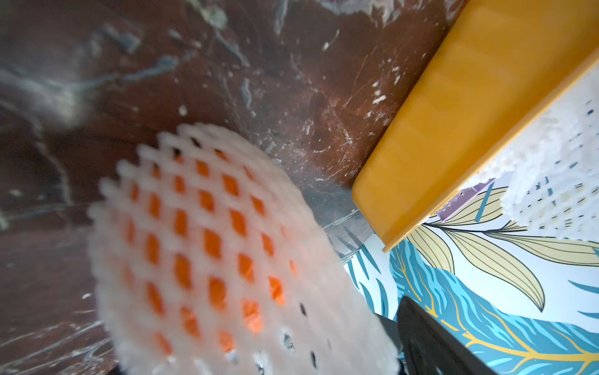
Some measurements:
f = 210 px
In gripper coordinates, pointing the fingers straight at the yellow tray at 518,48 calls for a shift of 10.5 cm right and 9.8 cm up.
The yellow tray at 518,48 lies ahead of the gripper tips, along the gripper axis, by 5.4 cm.
